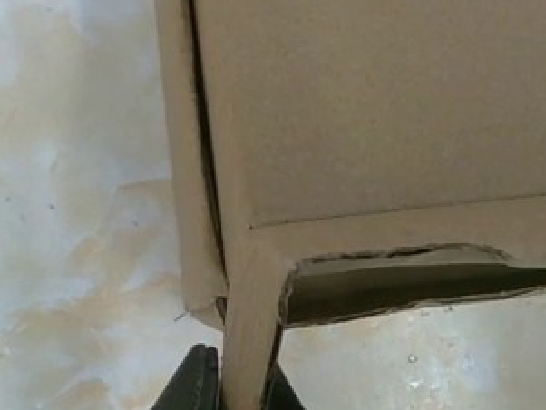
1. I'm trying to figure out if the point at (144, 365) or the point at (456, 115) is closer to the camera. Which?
the point at (456, 115)
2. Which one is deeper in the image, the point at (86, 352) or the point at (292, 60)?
the point at (86, 352)
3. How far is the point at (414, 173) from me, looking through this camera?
13.6 cm
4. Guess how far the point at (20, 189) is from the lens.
21.2 cm
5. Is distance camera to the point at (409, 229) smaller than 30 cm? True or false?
true
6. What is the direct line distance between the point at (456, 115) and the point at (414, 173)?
1.6 cm
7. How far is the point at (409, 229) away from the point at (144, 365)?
11.0 cm
